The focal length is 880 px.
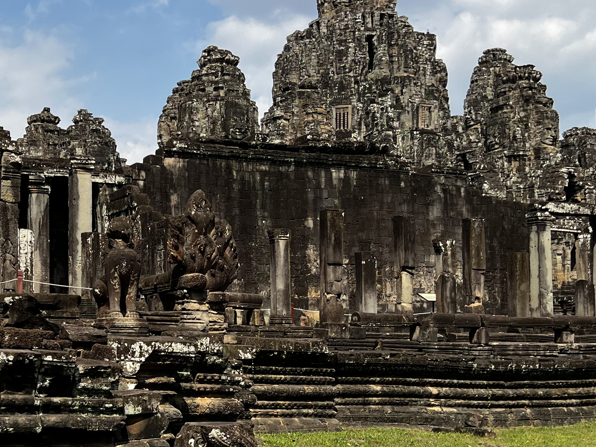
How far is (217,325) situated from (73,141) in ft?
69.9

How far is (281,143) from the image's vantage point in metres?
31.2

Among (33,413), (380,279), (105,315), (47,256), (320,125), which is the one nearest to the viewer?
(33,413)

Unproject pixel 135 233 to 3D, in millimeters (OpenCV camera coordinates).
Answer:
(-3943, 213, 21172)

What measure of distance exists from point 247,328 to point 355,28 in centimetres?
2995

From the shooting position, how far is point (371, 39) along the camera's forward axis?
1753 inches

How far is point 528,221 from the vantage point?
35.7 metres

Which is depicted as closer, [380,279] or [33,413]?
[33,413]

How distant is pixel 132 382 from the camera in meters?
9.12

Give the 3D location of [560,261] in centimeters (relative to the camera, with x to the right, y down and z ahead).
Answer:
(1103, 176, 3988)

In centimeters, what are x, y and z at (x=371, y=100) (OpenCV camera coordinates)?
(313, -539, 4119)

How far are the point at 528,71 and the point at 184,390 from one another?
128 ft

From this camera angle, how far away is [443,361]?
16.7 meters

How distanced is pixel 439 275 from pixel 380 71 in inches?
748

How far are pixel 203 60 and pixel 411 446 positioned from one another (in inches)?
1030

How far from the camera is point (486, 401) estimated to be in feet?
55.1

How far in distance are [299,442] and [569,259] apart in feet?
94.4

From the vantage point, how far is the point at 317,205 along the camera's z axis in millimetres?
31621

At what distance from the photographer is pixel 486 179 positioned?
122 ft

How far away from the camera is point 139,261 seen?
1592cm

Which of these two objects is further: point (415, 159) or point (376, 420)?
point (415, 159)

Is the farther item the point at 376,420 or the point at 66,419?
the point at 376,420

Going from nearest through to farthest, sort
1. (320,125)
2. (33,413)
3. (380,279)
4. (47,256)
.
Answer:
(33,413), (47,256), (380,279), (320,125)
